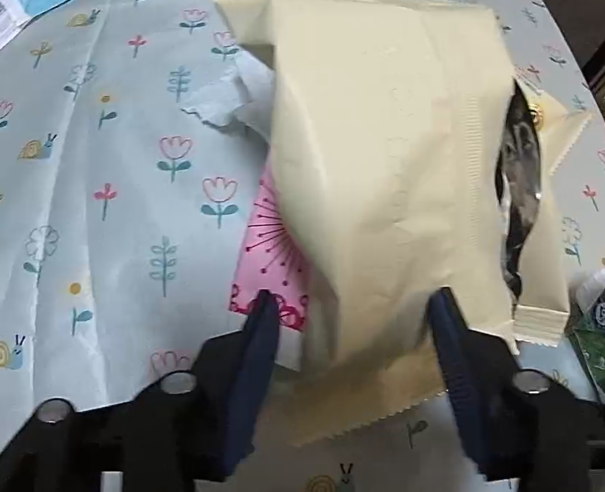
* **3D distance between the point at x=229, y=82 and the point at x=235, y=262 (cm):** 9.7
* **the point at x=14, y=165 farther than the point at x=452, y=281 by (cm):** 6.0
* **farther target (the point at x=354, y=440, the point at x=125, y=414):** point at x=354, y=440
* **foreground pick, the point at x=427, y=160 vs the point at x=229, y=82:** point at x=427, y=160
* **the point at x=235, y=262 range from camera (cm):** 17.6
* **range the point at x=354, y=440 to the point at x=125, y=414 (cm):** 10.4
